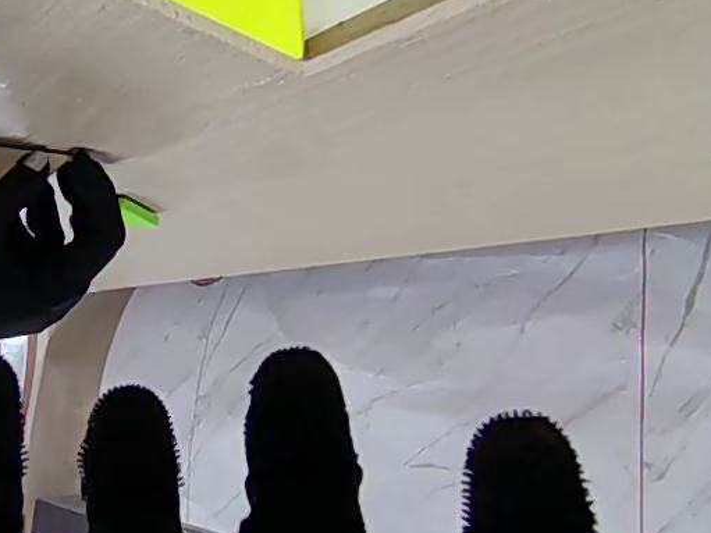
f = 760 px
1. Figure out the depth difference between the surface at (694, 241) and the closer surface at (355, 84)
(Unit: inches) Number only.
9.1
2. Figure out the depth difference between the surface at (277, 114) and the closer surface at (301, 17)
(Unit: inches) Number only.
4.4
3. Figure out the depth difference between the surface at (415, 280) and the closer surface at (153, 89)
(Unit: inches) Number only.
13.7
